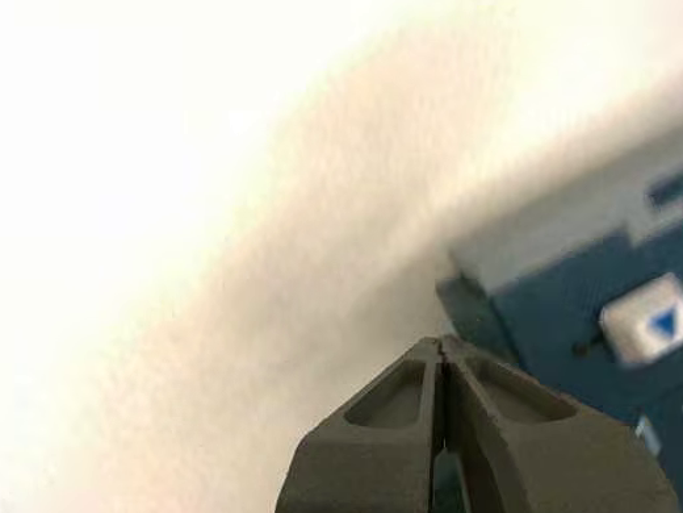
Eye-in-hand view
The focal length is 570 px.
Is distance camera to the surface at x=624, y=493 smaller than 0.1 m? yes
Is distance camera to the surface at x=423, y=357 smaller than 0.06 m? no
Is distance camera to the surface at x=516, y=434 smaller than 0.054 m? no
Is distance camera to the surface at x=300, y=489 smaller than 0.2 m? yes
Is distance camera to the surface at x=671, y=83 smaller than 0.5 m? yes
